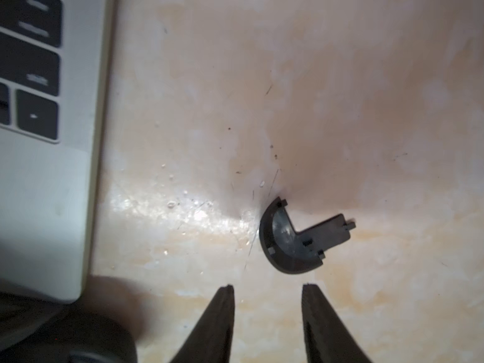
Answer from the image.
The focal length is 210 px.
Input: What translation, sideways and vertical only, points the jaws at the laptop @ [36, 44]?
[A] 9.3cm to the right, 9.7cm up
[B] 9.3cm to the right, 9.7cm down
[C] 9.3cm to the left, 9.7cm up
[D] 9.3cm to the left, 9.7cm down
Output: [C]
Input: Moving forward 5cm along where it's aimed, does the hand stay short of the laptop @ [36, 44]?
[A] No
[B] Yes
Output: [A]
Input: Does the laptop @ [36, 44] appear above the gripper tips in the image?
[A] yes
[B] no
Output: [A]
